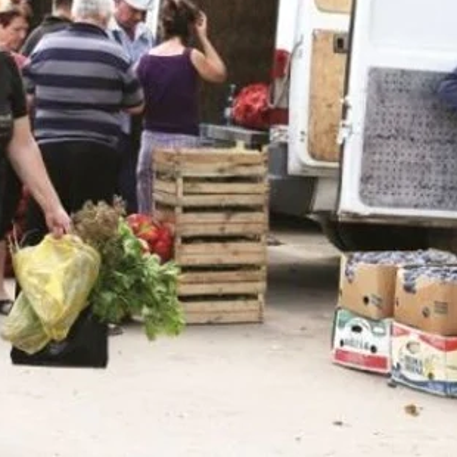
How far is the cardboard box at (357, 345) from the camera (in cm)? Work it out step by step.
Endpoints: (337, 308), (388, 375)
Real size ≈ 40.5 cm
Size in pixels = sqrt((388 - 337)^2 + (375 - 308)^2) = 84 px
Focal length ≈ 2820 px
Distance from the camera = focal length * real size / size in pixels = 2820 * 40.5 / 84 = 1359.6 cm
